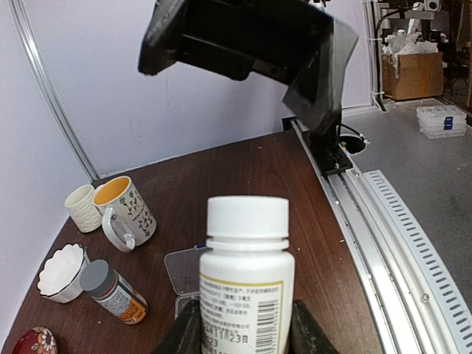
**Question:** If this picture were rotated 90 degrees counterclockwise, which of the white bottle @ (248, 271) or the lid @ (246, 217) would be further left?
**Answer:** The lid.

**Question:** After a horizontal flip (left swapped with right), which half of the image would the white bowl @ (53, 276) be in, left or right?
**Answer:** Right.

